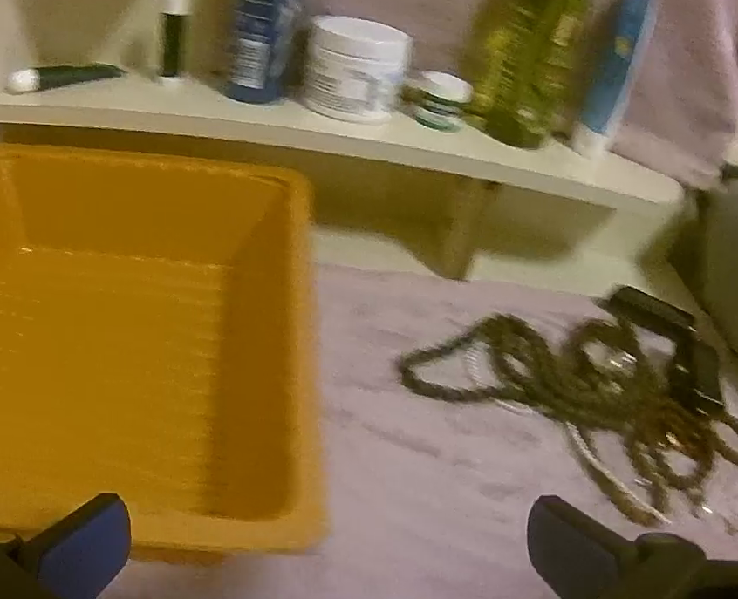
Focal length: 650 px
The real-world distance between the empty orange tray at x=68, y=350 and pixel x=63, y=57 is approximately 0.238 m.
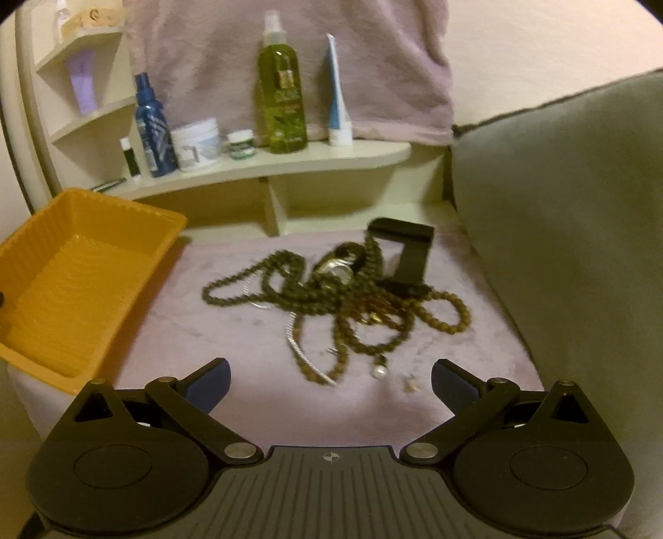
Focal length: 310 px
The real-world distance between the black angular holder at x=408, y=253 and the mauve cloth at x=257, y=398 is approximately 0.176 m.
